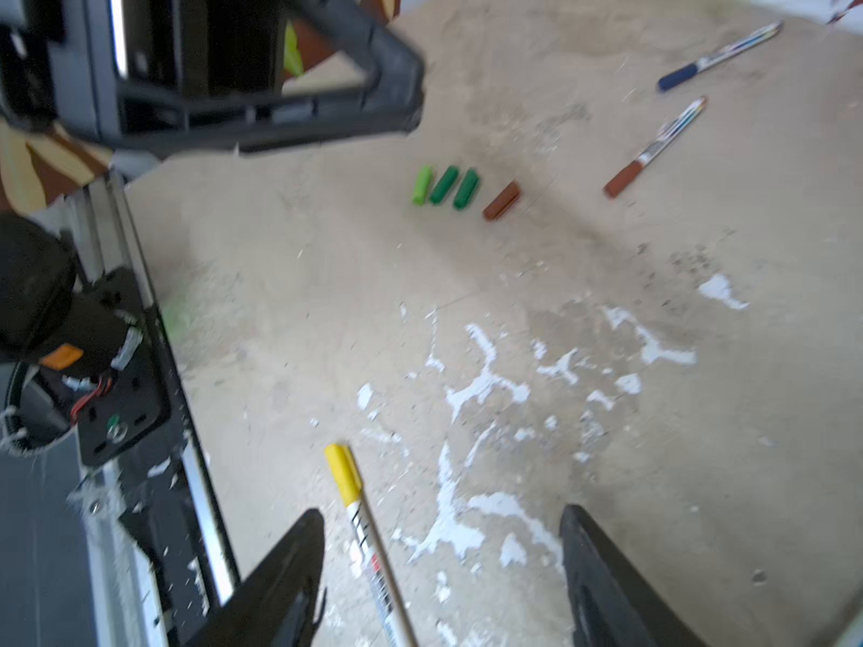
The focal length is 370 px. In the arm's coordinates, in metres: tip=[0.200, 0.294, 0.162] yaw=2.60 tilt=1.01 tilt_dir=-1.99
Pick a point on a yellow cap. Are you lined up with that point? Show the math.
Yellow cap: pixel (337, 452)
Spot straight below the gripper: (481, 542)
Error right in the image ≈ -0.097 m
Error up in the image ≈ 0.053 m
Image right, in the arm's axes = (cos(yaw), sin(yaw)) = (cos(2.60), sin(2.60)) = (-0.857, 0.516)
Image up, in the arm's axes = (-sin(yaw), cos(yaw)) = (-0.516, -0.857)
Move = error right × image right + error up × image up = -0.097 × (-0.857, 0.516) + 0.053 × (-0.516, -0.857) = (0.056, -0.095) m
Target = tip + move = (0.200, 0.294) + (0.056, -0.095) = (0.256, 0.199) m
Distance to move = √(0.056² + (-0.095)²) = 0.110 m
Lined up (within 0.02 m)? 0.110 ≥ 0.02, so no
